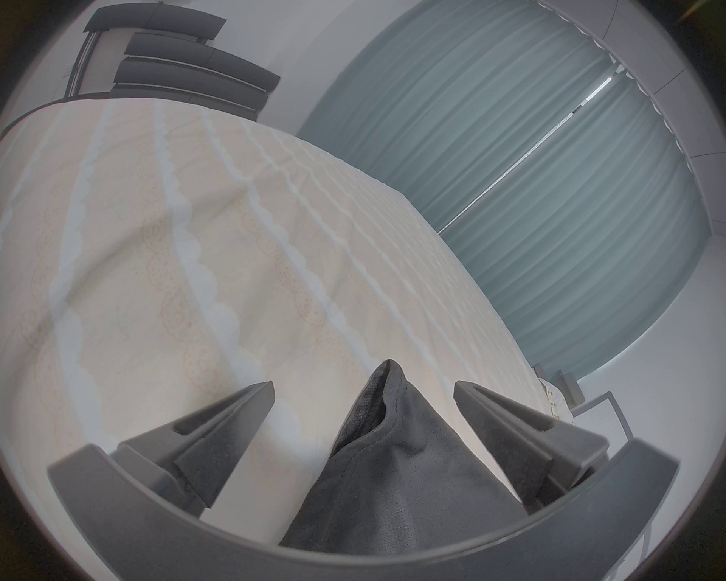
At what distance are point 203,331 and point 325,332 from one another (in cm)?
7.7

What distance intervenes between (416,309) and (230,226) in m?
0.22

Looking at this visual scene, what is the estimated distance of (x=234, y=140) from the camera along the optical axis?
201mm

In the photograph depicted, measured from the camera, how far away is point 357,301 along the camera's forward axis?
0.18 m

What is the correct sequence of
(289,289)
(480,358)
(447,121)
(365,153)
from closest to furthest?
(289,289)
(480,358)
(447,121)
(365,153)

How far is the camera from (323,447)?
85mm

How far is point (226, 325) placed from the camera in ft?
0.30

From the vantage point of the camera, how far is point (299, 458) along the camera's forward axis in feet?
0.24

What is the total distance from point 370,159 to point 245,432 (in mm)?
1693

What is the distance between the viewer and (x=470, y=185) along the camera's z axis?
3.597 ft

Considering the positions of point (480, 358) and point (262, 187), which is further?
point (480, 358)

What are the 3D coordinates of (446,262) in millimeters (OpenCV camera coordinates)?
(286, -93, 633)

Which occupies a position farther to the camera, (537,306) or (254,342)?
(537,306)

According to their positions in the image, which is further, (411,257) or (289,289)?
(411,257)

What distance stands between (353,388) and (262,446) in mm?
66

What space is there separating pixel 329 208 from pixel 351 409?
0.24 meters

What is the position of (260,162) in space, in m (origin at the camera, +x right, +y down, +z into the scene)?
(-0.134, -0.168, 0.212)

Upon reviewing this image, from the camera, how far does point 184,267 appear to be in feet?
0.29

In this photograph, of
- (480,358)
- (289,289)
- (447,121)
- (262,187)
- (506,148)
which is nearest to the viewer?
(289,289)

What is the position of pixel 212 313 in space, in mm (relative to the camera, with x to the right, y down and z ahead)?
(-80, 13, 88)

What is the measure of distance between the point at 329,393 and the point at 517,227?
4.780ft

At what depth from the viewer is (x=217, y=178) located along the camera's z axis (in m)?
0.14

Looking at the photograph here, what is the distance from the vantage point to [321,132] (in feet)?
4.85
